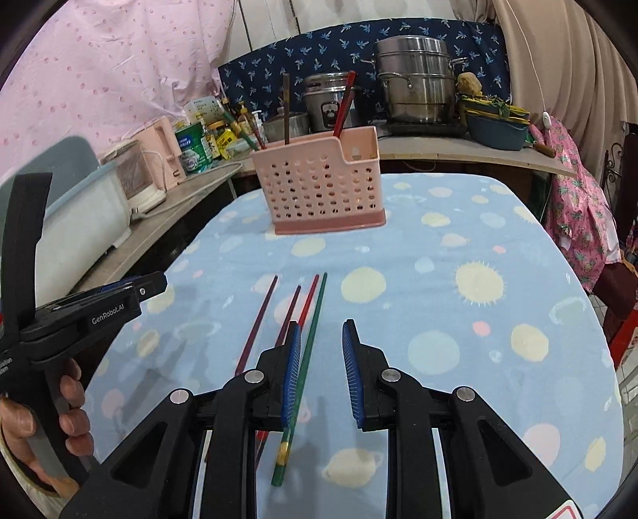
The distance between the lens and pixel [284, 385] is 76 millimetres.
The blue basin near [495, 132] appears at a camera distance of 514 millimetres.
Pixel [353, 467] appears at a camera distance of 139 millimetres.
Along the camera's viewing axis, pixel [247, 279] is 336 millimetres out.
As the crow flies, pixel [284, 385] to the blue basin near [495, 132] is 818 millimetres.
